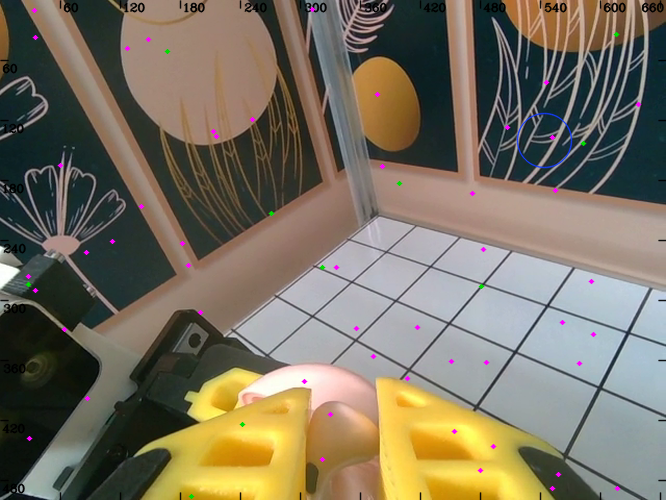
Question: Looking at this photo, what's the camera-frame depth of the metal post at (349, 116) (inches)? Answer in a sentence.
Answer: In this image, the depth of the metal post at (349, 116) is roughly 32.8 in.

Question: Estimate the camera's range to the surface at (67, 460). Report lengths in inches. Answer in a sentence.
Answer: The surface at (67, 460) lies at roughly 5.3 in from the camera.

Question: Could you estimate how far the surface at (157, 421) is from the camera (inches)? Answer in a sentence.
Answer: In this image, the depth of the surface at (157, 421) is roughly 5.6 in.

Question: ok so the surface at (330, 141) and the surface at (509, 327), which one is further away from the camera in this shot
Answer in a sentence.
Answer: Looking at the surface at (330, 141) and the surface at (509, 327), the one further back is the surface at (330, 141).

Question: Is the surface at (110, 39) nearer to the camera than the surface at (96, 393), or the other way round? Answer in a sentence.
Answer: Between the surface at (110, 39) and the surface at (96, 393), the nearer to the camera turns out to be the surface at (96, 393).

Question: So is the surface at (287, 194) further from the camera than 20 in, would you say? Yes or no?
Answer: yes

